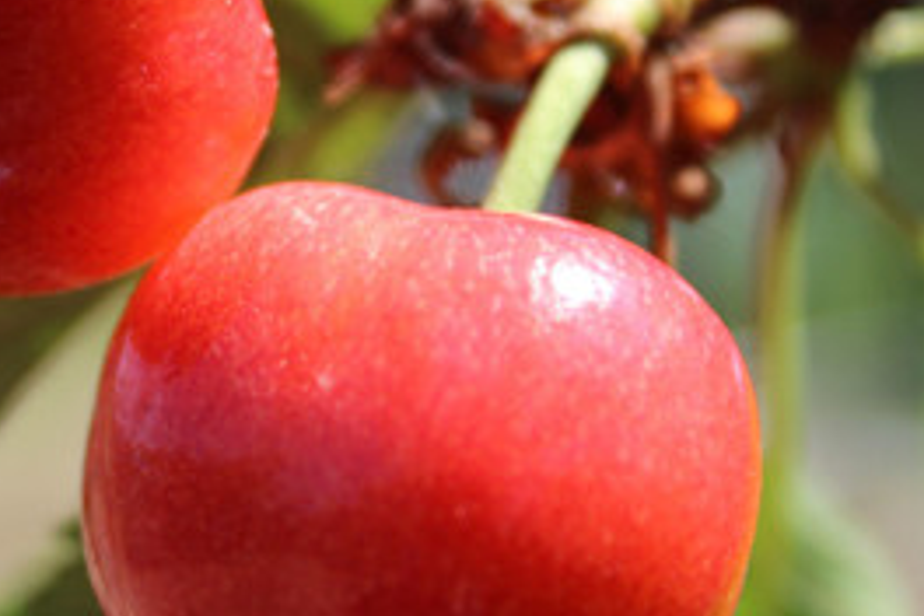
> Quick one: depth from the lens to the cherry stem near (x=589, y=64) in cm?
11.1
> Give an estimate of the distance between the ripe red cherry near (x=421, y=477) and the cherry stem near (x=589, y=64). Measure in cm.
2.3
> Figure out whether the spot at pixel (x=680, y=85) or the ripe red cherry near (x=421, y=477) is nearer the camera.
ripe red cherry near (x=421, y=477)
